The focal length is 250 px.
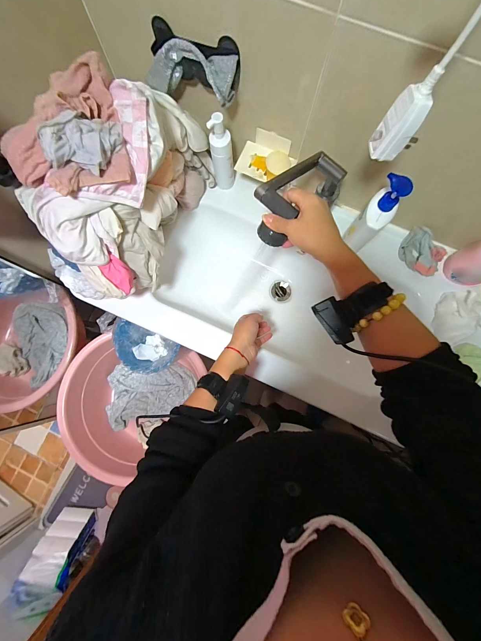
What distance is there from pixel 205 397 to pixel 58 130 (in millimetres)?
454

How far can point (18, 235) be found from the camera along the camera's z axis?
0.50 m

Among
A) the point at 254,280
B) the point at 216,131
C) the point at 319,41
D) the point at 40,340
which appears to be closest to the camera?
the point at 319,41

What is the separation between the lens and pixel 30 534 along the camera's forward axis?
1102 mm

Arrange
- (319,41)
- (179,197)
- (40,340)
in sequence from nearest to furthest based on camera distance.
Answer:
(319,41), (179,197), (40,340)

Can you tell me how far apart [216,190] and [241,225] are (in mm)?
106

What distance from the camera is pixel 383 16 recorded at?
1.127ft

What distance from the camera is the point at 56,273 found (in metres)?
0.58

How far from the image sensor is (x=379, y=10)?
1.120 feet

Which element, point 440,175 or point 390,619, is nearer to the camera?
point 390,619

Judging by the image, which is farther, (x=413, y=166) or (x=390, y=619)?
(x=413, y=166)

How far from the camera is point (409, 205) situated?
0.58 metres

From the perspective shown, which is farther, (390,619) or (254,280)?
(254,280)

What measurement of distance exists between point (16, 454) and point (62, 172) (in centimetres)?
157.3

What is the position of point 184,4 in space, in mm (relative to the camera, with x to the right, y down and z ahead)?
(-93, -508, 432)

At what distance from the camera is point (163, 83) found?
494 mm

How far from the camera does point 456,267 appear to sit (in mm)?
589

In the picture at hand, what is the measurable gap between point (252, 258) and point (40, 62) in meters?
0.54

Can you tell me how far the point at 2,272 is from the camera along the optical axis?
0.73m

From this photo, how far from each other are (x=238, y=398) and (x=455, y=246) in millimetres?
636

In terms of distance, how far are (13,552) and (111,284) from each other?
1425 mm

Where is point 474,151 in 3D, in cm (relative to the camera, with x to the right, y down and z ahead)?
(38.3, -27.4, 44.0)

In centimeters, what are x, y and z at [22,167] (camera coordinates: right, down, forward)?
(-34.9, -24.1, 40.3)
